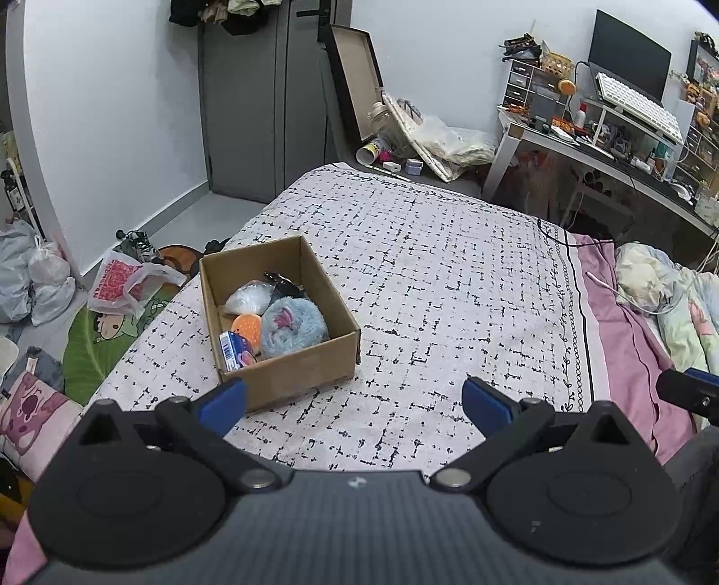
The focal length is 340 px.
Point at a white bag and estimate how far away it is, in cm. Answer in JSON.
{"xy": [250, 298], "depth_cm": 43.5}
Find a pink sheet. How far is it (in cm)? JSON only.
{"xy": [629, 342], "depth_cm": 47.5}
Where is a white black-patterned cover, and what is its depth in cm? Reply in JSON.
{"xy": [450, 279], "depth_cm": 56.1}
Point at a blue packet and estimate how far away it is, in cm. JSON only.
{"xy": [234, 351], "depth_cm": 35.8}
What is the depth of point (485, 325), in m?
0.48
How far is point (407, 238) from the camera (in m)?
0.65
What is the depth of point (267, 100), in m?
1.28
